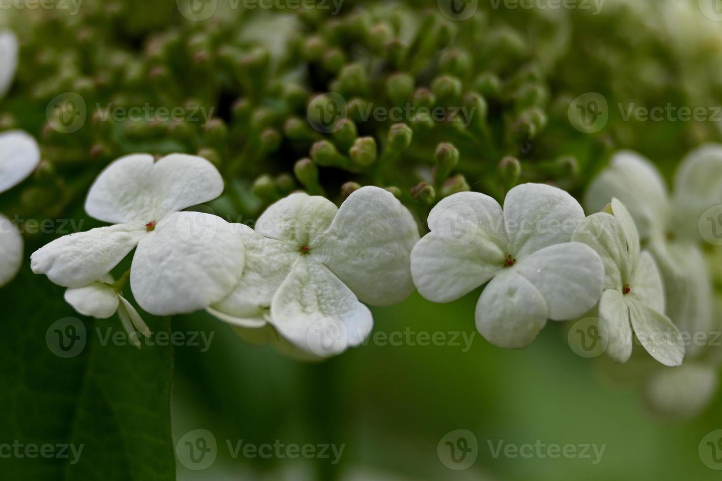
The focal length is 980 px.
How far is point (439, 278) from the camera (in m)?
0.098
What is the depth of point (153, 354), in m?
0.107
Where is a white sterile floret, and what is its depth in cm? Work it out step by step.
Pixel: (156, 233)
Opposite edges: (35, 252), (240, 236)
Size in pixels = √((240 − 35)² + (252 − 236)²) = 206 px
Real size ≈ 2.1 cm
Depth = focal length × real size ÷ size in pixels = 980 × 2.1 ÷ 206 = 10.0 cm
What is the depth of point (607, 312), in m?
0.098
